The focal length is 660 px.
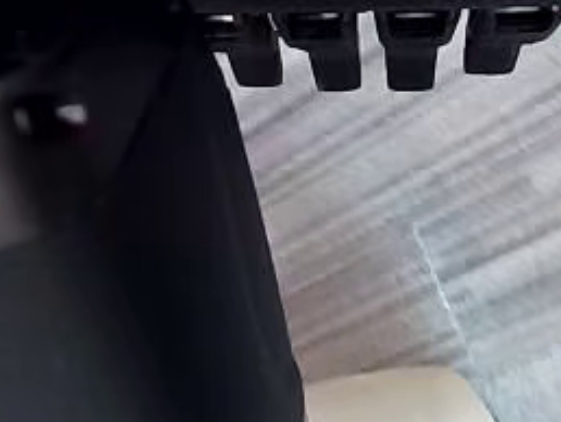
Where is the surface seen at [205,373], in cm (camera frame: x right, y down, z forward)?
(-0.7, 1.5, 6.4)

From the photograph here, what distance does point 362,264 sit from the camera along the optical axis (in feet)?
2.32

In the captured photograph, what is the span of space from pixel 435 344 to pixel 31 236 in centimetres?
65.0

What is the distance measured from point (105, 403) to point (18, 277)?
0.044 ft

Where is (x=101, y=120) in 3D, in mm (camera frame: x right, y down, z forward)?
(-14, -7, 52)

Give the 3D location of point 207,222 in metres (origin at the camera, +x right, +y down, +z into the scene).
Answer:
(-0.007, 0.001, 0.065)

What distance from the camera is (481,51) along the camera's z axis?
0.11 m

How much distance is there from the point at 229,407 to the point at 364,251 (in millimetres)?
646

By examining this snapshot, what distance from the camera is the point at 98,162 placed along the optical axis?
2.04 inches

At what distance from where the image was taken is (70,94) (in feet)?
0.16

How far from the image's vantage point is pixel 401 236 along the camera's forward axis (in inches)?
26.98

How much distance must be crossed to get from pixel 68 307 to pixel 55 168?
0.01m

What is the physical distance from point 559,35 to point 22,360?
2.143 feet

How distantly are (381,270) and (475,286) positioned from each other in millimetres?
100

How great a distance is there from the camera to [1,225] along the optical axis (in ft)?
0.16

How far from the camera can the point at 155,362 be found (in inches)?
2.32

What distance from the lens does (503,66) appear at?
0.12m

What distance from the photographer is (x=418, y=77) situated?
13.4 cm
